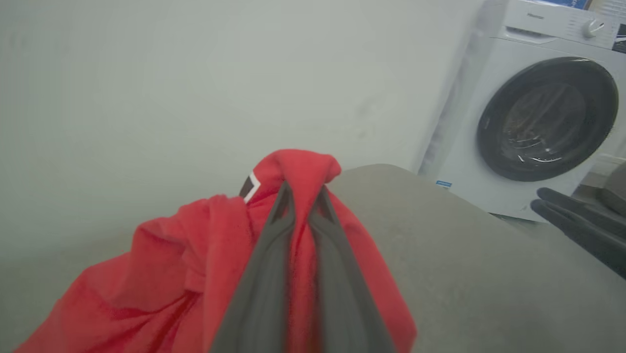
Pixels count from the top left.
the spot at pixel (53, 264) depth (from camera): 27.9cm.
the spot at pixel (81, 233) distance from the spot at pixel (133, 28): 38.5cm.
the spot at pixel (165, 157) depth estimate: 46.8cm.
